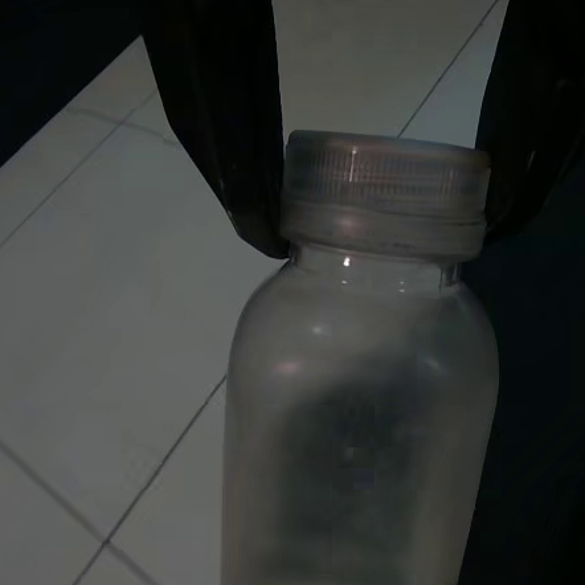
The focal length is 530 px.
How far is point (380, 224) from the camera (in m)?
0.080
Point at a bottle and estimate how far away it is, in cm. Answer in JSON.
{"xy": [348, 523], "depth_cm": 10.5}
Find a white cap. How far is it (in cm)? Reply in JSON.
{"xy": [372, 193], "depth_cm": 7.9}
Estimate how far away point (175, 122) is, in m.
0.072
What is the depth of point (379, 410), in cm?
9.6
